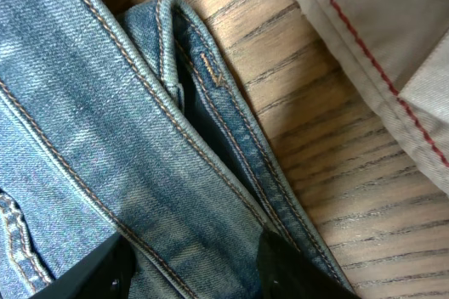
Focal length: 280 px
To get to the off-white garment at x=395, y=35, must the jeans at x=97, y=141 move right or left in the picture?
right
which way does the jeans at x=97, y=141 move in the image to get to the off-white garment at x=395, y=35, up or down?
up
